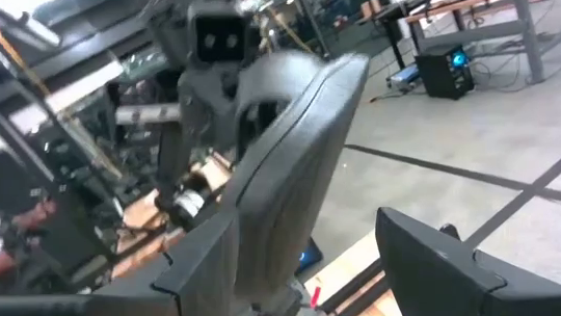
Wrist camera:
The surface at 554,31 and the slide near 288,176 differ in depth, and the closer of them is the slide near 288,176.
The distance between the lens and the surface at 342,158 is 12.0 ft.
Relative to the camera, the surface at 537,226 sits at a depth of 5.7 ft.
Looking at the surface at 298,315 and the surface at 385,56, what sits nearer the lens is the surface at 298,315.
Measured from the camera, the surface at 489,145 is 8.4 ft away.
